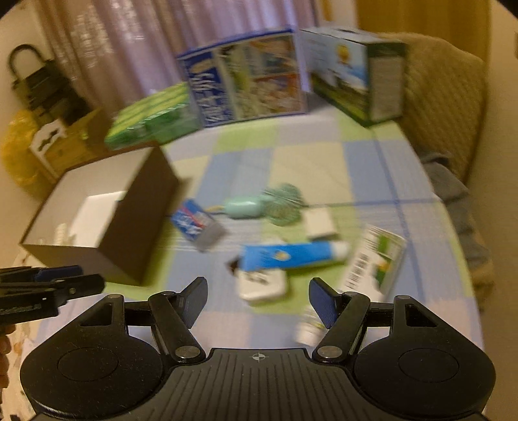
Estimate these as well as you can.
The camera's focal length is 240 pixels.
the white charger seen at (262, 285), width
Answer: 4.0 cm
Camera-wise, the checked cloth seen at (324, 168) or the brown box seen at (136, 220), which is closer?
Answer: the brown box
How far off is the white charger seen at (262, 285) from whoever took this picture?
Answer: 29.5 cm
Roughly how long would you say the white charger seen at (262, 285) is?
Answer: 6.5 cm
